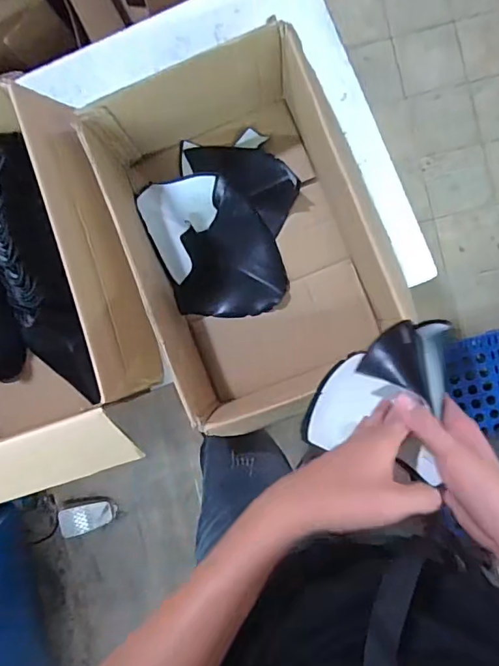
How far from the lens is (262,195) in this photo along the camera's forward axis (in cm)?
81.5

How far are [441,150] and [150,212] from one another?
112.2 cm

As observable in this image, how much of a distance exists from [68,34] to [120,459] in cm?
113.0

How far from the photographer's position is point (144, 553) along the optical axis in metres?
1.403

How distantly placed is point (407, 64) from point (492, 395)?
110.3 centimetres

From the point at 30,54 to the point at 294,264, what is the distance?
37.68 inches

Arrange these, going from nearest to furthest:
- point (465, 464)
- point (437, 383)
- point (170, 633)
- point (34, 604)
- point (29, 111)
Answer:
point (170, 633) < point (465, 464) < point (437, 383) < point (29, 111) < point (34, 604)

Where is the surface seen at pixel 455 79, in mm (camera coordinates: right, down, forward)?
(652, -802, 1539)

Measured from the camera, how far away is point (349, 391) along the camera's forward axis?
21.54 inches

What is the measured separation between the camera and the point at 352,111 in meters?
0.820

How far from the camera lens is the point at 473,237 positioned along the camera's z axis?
1.541 meters

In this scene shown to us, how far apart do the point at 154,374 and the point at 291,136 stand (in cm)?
44.6

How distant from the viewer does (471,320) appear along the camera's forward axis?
5.182 feet

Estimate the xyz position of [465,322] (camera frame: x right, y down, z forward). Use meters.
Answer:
(0.705, -0.035, 1.589)

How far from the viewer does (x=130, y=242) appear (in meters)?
0.672

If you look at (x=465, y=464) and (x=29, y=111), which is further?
(x=29, y=111)

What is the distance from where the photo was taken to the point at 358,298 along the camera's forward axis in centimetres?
80.8

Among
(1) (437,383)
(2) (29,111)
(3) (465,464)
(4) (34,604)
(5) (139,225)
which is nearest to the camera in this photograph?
(3) (465,464)

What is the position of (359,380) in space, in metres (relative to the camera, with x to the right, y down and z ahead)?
(0.125, 0.055, 0.556)

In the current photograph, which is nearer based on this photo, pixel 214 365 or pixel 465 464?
pixel 465 464

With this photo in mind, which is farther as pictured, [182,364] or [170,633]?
[182,364]

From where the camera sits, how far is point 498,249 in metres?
1.532

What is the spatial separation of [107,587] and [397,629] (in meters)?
1.317
